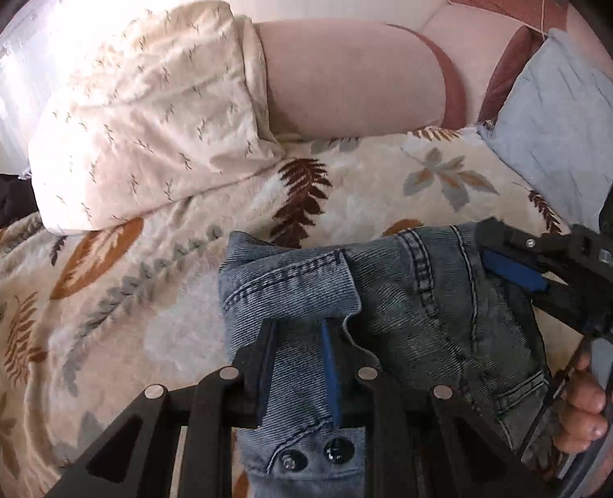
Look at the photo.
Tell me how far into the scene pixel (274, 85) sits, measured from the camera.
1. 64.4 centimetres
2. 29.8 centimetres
2

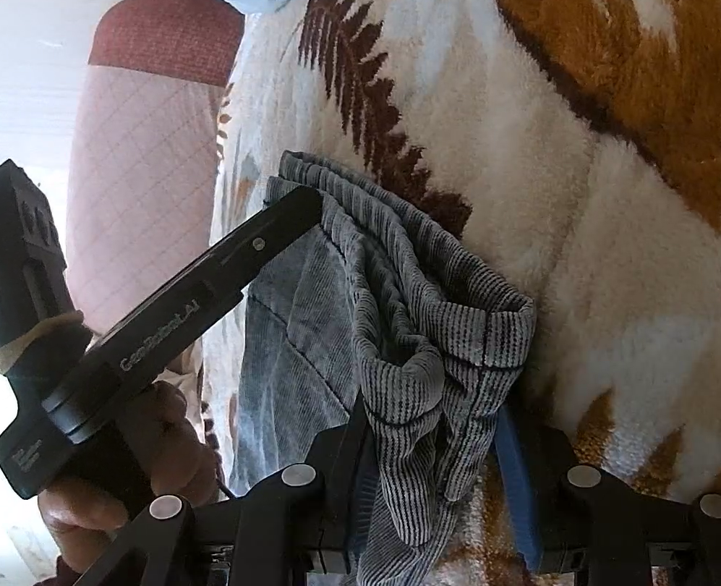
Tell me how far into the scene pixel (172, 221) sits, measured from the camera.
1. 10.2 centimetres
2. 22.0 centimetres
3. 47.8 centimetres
3

